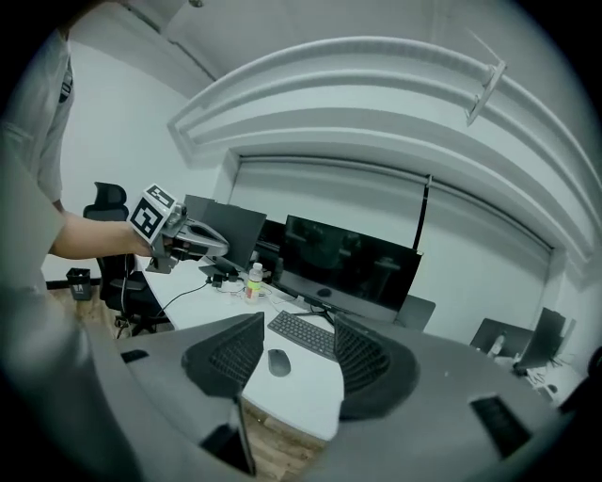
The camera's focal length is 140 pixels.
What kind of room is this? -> An office
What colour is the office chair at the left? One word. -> Black
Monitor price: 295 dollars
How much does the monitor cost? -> 295 dollars
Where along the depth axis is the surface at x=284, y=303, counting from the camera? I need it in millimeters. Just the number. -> 739
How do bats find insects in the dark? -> Many bats find insects by using echolocation.
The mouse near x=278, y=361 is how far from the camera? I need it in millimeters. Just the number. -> 339
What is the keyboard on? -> The keyboard is on the desk.
